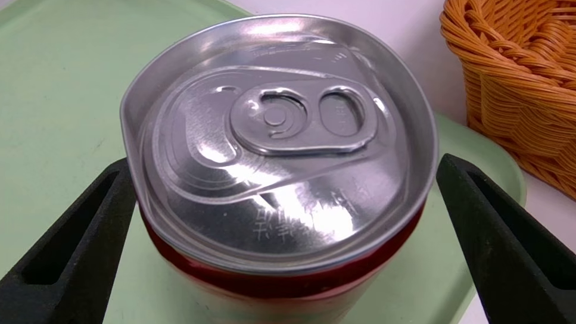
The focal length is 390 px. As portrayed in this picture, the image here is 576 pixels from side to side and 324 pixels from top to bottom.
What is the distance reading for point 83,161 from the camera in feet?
0.768

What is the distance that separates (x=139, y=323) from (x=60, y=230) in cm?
12.5

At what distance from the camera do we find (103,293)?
8.4cm

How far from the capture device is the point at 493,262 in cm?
9.0

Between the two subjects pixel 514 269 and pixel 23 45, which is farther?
pixel 23 45

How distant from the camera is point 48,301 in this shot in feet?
0.208

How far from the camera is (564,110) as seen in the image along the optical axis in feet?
0.519

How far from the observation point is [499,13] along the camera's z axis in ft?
0.747

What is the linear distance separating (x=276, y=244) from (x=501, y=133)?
7.56 inches

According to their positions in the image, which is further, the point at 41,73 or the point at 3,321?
the point at 41,73

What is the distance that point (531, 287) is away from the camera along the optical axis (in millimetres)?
77

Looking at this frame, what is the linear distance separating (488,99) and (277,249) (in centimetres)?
16.6

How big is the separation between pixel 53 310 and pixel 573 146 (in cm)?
21.7

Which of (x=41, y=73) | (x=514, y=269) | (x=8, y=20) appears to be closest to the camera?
(x=514, y=269)

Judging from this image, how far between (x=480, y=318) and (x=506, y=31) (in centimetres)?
17.4

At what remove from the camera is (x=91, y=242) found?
7.8 centimetres

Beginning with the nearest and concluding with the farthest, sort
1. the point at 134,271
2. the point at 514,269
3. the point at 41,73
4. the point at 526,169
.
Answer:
1. the point at 514,269
2. the point at 134,271
3. the point at 526,169
4. the point at 41,73

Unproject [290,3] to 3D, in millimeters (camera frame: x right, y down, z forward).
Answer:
(1, -128, 323)

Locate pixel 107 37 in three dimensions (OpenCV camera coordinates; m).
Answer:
(-0.141, -0.097, 0.296)

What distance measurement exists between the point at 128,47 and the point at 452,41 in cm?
22.6

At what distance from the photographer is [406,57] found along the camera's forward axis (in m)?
0.291

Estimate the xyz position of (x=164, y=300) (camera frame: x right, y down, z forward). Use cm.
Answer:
(-6.3, 7.1, 19.0)

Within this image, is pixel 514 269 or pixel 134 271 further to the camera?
pixel 134 271
